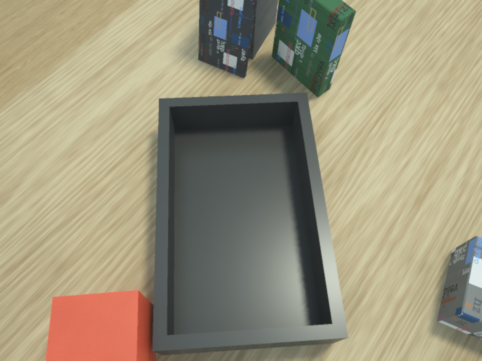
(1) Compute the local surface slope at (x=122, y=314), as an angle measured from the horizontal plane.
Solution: 0 deg
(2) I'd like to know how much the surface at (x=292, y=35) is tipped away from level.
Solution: 90 deg
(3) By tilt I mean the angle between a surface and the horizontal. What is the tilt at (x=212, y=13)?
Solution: 80 deg
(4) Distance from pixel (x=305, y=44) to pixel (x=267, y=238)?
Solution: 15.6 centimeters
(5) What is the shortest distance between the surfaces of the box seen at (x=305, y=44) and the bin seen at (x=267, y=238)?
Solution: 3.1 centimeters
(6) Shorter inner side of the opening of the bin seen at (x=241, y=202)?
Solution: 9.4 centimeters
